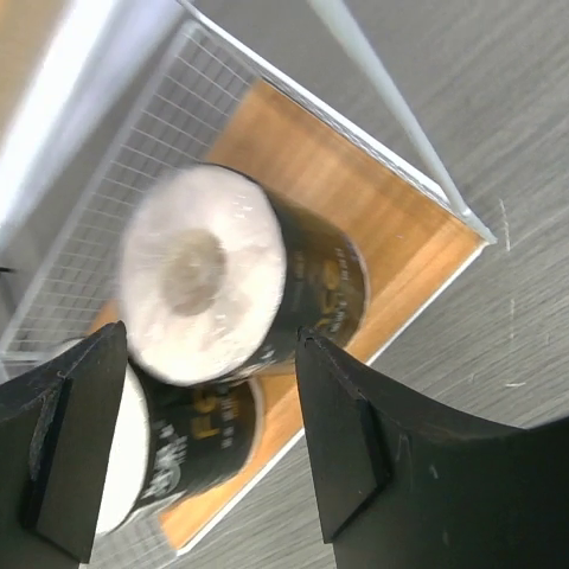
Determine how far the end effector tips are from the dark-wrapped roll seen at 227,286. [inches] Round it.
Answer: 2 inches
